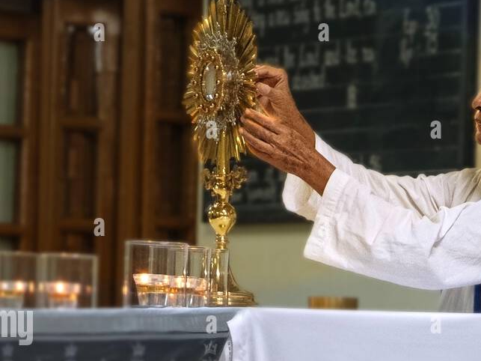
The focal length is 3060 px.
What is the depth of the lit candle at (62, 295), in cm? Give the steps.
Opposite edges: (44, 292), (82, 292)
Physical size ≈ 12.1 cm
Apparent size = 82 - 44 = 38 px
Depth = focal length * physical size / apparent size = 3060 * 12.1 / 38 = 974.4 cm
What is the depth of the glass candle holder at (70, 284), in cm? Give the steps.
Opposite edges: (36, 280), (98, 280)
Physical size ≈ 20.0 cm
Apparent size = 98 - 36 = 62 px
Depth = focal length * physical size / apparent size = 3060 * 20.0 / 62 = 987.1 cm
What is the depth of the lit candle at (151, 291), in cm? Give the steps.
Opposite edges: (132, 280), (170, 280)
Physical size ≈ 6.3 cm
Apparent size = 170 - 132 = 38 px
Depth = focal length * physical size / apparent size = 3060 * 6.3 / 38 = 507.3 cm
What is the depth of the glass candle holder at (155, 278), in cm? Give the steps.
Opposite edges: (155, 241), (155, 307)
Physical size ≈ 11.0 cm
Apparent size = 307 - 241 = 66 px
Depth = focal length * physical size / apparent size = 3060 * 11.0 / 66 = 510.0 cm
